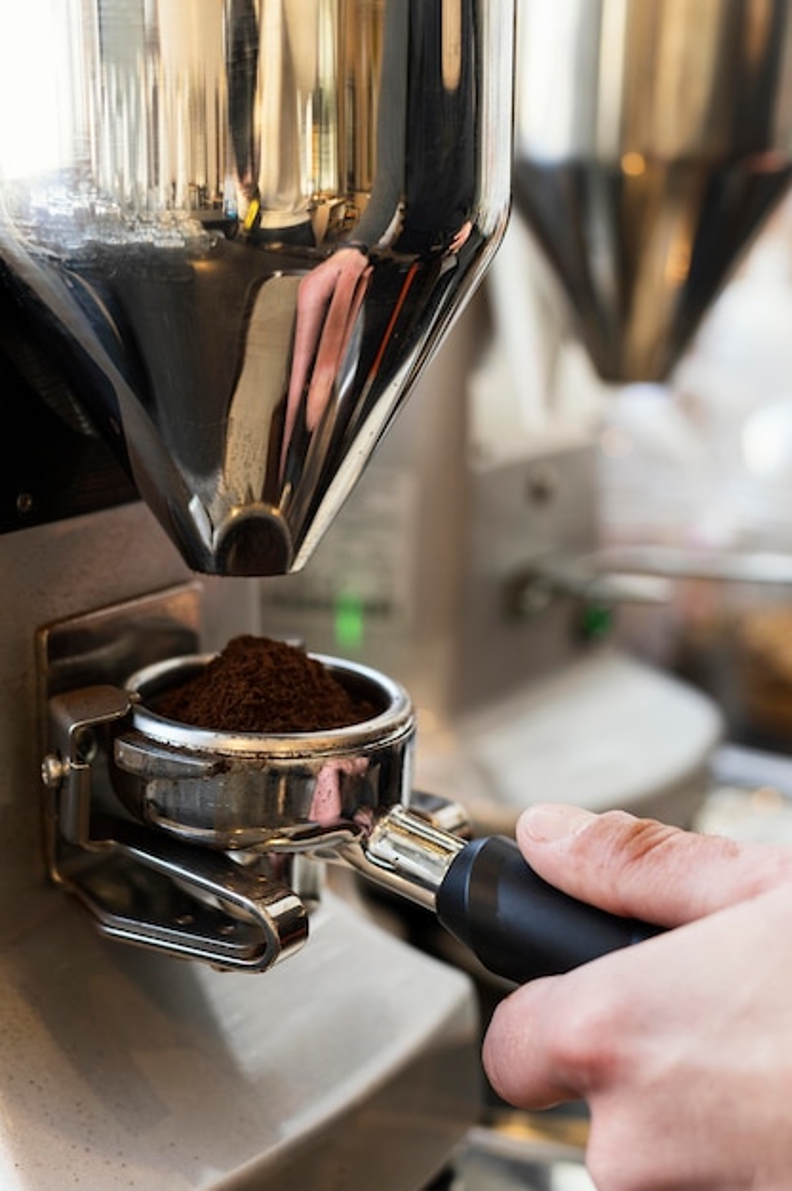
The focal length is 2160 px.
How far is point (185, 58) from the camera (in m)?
0.444
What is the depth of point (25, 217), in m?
0.463
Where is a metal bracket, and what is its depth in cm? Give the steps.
Location: (132, 851)
Edge pixels: (56, 626), (216, 965)
Size in the image = sqrt((216 - 56)**2 + (965 - 626)**2) = 375 px
Actual size ~ 9.2 cm
Depth = focal length * actual size / size in the image = 2160 * 9.2 / 375 = 53.0 cm
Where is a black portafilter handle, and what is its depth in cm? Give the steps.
Location: (524, 916)
Edge pixels: (440, 883), (642, 940)
Size in the image = sqrt((642 - 440)**2 + (940 - 883)**2) = 210 px
Actual size ~ 4.7 cm
Depth = focal length * actual size / size in the image = 2160 * 4.7 / 210 = 48.3 cm
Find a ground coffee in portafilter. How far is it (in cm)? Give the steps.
Location: (263, 693)
Edge pixels: (158, 697), (376, 708)
Size in the image = sqrt((376 - 158)**2 + (708 - 697)**2) = 218 px
Actual size ~ 5.2 cm
Depth = focal length * actual size / size in the image = 2160 * 5.2 / 218 = 51.5 cm
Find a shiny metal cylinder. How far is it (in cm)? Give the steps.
Location: (263, 765)
Edge pixels: (111, 769), (408, 765)
Size in the image = sqrt((408 - 111)**2 + (769 - 765)**2) = 297 px
Actual size ~ 6.9 cm
Depth = focal length * actual size / size in the image = 2160 * 6.9 / 297 = 50.2 cm
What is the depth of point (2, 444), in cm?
52.5
